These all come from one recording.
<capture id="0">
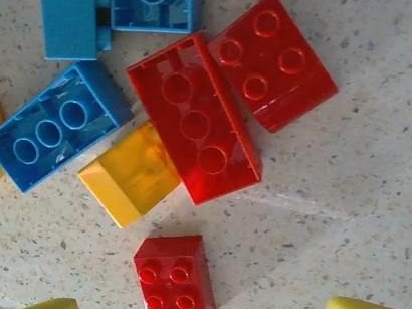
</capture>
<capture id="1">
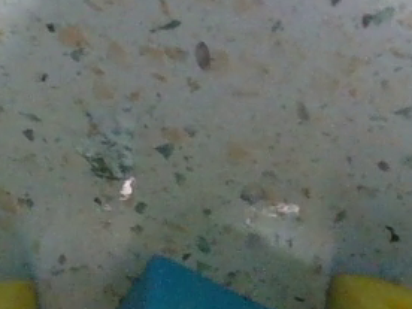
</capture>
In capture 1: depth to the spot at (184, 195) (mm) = 86
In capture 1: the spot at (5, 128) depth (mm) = 81
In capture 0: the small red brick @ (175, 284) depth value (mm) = 190
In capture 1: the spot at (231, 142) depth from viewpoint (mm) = 82
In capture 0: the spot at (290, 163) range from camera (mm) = 181
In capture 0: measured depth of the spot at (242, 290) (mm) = 208
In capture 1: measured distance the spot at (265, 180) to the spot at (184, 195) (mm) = 12
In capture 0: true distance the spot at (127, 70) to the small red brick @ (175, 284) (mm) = 104
